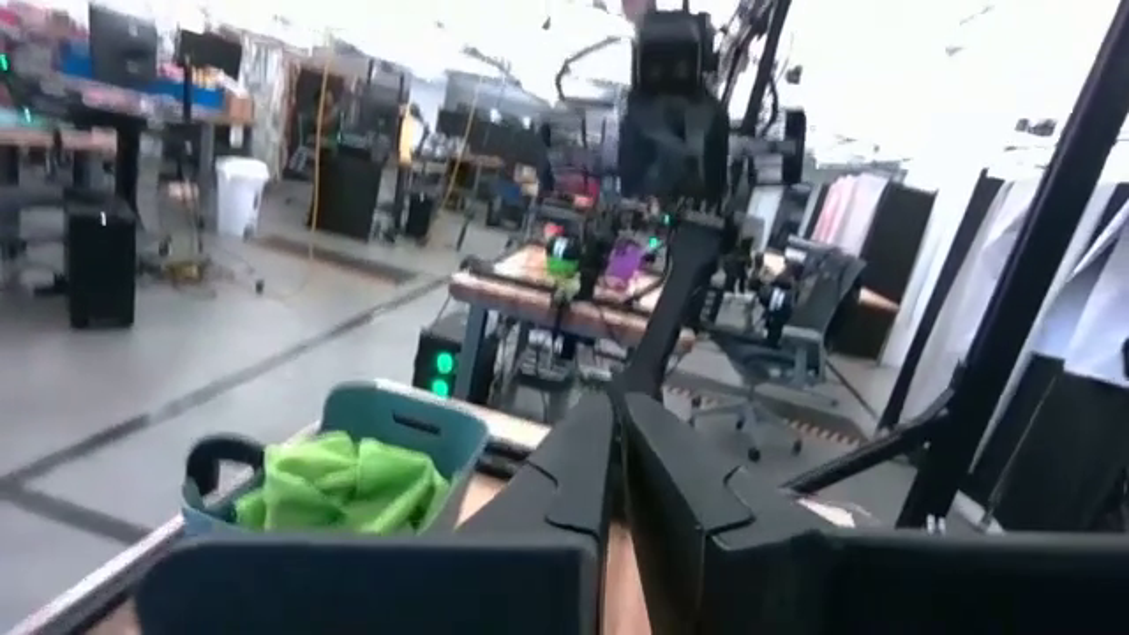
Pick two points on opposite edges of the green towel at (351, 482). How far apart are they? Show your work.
Real size ≈ 15.7 cm
Edges: (264, 480), (449, 486)
Size in pixels = √((449 − 264)² + (486 − 480)²) = 185 px
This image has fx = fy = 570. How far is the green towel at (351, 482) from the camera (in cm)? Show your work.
Depth = focal length × real size ÷ size in pixels = 570 × 15.7 ÷ 185 = 48.4 cm
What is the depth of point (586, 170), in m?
0.412
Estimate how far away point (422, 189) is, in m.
5.666
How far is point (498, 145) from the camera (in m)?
5.574
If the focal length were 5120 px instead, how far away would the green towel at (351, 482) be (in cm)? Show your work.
Depth = focal length × real size ÷ size in pixels = 5120 × 15.7 ÷ 185 = 434.5 cm
